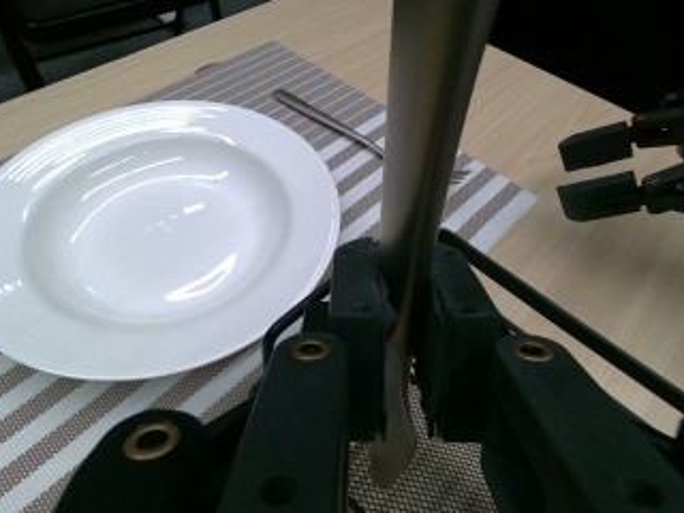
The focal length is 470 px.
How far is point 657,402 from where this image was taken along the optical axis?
251 millimetres

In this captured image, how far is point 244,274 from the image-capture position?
0.28 meters

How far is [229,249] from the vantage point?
0.963 ft

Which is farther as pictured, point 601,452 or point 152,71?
point 152,71

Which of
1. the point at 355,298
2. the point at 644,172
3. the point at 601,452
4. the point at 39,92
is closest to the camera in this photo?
the point at 601,452

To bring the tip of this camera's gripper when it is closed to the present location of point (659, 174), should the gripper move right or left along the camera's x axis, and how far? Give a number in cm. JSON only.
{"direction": "right", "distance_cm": 15.2}

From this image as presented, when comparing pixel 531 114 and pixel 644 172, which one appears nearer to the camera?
pixel 644 172

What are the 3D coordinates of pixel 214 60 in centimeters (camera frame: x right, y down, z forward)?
(-11.9, -18.3, 43.8)

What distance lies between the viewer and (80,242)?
0.29 m

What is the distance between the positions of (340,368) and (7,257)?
0.859 feet

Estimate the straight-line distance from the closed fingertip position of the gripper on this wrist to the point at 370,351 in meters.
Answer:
0.04

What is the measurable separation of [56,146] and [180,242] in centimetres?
10.4

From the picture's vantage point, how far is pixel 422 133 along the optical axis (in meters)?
0.07

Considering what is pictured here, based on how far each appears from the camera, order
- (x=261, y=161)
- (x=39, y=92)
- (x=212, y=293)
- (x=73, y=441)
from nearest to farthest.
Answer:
(x=73, y=441) → (x=212, y=293) → (x=261, y=161) → (x=39, y=92)

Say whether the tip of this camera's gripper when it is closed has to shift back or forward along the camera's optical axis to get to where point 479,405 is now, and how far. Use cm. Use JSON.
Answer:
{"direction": "back", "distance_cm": 3.4}

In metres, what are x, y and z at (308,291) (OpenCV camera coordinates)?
(-0.017, 0.019, 0.248)

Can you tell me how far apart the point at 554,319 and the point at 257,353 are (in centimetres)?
17.1

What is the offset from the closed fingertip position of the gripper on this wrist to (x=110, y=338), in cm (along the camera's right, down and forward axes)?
(-12.8, 3.3, 12.0)

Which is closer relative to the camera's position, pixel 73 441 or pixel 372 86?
pixel 73 441

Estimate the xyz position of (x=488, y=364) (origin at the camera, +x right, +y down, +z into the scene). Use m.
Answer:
(0.025, 0.018, 0.077)

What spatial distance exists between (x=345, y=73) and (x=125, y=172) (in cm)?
22.2

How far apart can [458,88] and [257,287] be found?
0.699 ft

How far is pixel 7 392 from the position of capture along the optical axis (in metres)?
0.24

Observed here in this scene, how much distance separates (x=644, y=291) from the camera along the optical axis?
29.9 centimetres

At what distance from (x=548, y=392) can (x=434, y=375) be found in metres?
0.03

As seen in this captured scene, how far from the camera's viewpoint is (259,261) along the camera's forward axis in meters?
0.28

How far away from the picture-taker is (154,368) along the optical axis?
216mm
